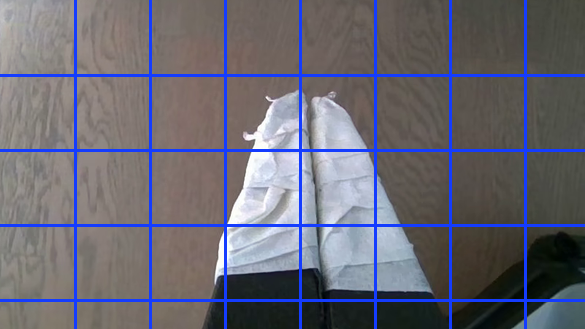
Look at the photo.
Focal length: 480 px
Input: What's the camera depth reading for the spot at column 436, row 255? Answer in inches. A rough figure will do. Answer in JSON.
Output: {"answer_in": 25}
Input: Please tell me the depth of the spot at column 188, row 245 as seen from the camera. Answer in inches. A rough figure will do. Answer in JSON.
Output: {"answer_in": 25}
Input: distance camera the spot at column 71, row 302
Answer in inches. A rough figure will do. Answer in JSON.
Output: {"answer_in": 24}
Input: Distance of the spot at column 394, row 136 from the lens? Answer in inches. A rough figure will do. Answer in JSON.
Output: {"answer_in": 25}
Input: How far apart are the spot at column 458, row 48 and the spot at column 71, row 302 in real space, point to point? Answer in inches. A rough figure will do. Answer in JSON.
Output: {"answer_in": 24}
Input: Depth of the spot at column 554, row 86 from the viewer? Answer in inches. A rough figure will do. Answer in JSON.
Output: {"answer_in": 25}
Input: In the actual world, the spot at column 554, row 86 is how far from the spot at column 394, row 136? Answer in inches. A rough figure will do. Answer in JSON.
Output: {"answer_in": 9}
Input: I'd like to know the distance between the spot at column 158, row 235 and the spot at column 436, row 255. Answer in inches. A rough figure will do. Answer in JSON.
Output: {"answer_in": 14}
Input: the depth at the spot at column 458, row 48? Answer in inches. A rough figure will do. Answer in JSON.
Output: {"answer_in": 25}
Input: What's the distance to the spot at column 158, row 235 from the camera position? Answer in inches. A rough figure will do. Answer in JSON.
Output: {"answer_in": 24}
